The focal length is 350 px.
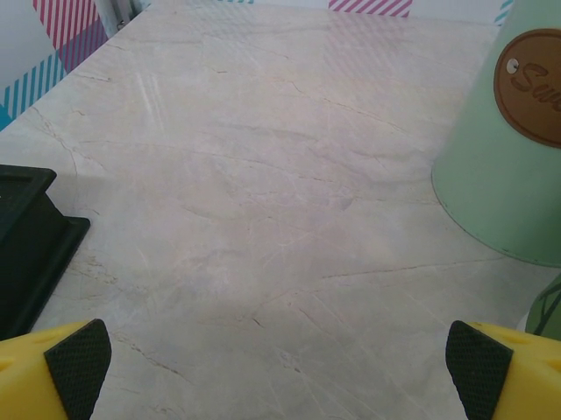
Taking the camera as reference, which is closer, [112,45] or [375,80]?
[375,80]

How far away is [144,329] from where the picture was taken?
0.521 feet

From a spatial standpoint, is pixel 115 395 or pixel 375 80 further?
pixel 375 80

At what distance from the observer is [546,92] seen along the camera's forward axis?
5.20 inches

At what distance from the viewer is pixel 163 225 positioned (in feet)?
0.647

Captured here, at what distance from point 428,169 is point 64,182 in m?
0.236

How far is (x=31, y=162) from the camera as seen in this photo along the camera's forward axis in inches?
9.11

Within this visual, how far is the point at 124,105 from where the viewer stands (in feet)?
0.894

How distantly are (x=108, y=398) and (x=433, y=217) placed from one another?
0.612 feet

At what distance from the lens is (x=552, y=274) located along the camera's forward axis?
17.6cm

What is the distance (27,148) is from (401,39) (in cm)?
34.4

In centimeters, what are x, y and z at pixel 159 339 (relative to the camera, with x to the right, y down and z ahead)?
(-5.3, 5.8, 15.6)

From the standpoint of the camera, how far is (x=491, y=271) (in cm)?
17.7

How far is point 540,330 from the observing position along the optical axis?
0.451 ft

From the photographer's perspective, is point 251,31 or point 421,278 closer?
point 421,278

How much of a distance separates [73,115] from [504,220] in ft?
0.977

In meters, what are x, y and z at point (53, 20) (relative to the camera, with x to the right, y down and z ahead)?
(-0.230, -0.197, 0.351)

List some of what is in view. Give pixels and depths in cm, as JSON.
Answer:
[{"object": "black-and-white chequered board", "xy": [25, 249], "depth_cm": 15.6}, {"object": "pale green cup", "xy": [504, 149], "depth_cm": 15.5}]
